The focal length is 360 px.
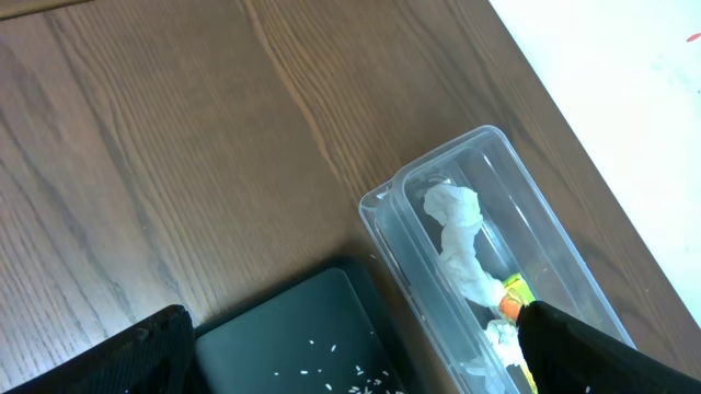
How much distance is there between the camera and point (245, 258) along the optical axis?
35.4 cm

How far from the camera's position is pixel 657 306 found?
478 millimetres

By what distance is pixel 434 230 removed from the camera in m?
0.406

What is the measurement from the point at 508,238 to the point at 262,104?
0.335 metres

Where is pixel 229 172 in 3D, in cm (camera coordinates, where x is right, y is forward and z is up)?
(-13.0, 37.2, 2.7)

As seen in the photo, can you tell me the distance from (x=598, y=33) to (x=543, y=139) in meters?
0.142

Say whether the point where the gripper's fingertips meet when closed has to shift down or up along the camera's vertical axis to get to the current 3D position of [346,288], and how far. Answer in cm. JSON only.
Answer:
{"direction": "down", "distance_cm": 6.0}

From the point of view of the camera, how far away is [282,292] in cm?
35.5

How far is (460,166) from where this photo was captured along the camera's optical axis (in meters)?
0.425

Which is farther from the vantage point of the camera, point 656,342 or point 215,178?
point 656,342

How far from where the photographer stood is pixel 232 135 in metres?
0.383

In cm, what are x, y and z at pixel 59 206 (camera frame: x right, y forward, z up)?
(-27.0, 32.3, -0.8)

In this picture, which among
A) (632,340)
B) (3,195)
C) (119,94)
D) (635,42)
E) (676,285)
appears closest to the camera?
(3,195)

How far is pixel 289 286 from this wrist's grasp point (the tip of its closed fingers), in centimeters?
27.6

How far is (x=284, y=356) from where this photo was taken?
33.7 cm

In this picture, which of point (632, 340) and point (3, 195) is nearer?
point (3, 195)

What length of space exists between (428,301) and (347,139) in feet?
0.666

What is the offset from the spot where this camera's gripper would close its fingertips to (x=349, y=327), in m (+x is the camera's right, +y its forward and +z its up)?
(-0.002, 0.265, -0.098)

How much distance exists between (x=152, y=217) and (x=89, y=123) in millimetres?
115

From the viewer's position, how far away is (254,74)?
1.340ft

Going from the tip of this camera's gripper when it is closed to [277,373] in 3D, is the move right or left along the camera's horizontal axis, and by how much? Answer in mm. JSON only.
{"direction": "left", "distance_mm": 70}

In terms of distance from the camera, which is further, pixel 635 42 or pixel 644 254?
pixel 644 254

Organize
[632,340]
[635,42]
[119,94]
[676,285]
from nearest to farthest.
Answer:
[119,94], [635,42], [632,340], [676,285]

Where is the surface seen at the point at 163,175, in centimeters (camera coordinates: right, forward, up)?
(-18.9, 35.4, 2.2)

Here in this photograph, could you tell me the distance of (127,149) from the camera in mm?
351

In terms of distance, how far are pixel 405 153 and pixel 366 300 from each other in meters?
0.180

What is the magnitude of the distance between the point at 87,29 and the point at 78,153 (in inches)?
5.54
